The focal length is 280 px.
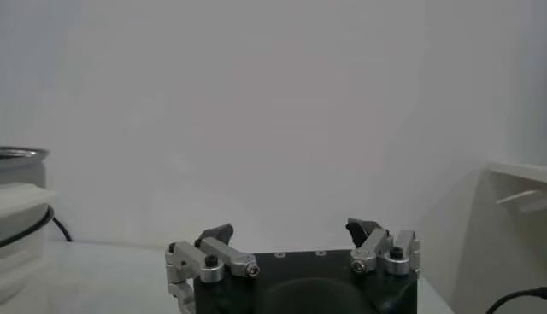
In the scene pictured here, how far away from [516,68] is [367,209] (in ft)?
1.26

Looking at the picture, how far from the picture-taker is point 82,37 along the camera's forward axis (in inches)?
21.62

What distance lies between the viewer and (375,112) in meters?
0.55

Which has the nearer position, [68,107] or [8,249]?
[8,249]

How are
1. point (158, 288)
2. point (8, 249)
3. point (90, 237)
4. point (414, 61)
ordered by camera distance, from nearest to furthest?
point (8, 249) < point (158, 288) < point (414, 61) < point (90, 237)

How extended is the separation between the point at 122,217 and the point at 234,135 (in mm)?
293

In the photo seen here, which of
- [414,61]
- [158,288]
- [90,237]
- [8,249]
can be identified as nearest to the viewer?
[8,249]

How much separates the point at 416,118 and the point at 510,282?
0.40m

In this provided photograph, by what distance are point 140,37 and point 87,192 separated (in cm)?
33.2

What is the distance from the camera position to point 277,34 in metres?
0.53

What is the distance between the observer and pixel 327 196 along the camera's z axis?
0.57m

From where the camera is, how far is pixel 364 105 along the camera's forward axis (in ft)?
1.78

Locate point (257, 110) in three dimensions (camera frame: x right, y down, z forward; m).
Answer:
(-0.036, -0.102, 0.553)

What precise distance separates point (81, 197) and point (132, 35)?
0.35m

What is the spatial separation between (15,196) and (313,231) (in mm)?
472

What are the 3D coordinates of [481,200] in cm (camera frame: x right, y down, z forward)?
(41.5, 7.6, 56.3)

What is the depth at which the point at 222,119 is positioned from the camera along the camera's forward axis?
1.829 feet

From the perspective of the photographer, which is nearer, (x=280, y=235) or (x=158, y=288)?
(x=158, y=288)

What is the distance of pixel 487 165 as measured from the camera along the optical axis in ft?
1.82

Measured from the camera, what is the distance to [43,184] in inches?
12.64

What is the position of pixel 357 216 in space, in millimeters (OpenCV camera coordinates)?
(167, 110, 576)

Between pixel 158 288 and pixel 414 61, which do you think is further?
pixel 414 61

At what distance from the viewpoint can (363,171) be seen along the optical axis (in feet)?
1.85
